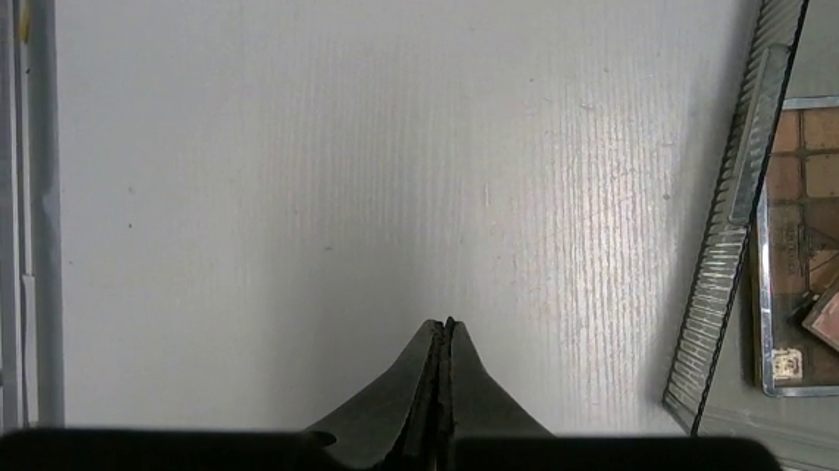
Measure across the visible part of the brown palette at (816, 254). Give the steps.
Real span ≈ 13.1 cm
Edge pixels: (812, 98), (820, 393)
Span in the image = sqrt((820 - 812)^2 + (393 - 98)^2) = 295 px
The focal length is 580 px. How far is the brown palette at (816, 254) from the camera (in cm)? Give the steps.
Depth = focal length * real span / span in the image = 580 * 13.1 / 295 = 25.8 cm
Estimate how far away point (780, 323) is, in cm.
25.4
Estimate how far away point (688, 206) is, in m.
0.26
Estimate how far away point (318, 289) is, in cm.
27.3
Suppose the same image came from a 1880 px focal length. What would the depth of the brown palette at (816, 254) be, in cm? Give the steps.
Depth = focal length * real span / span in the image = 1880 * 13.1 / 295 = 83.5 cm
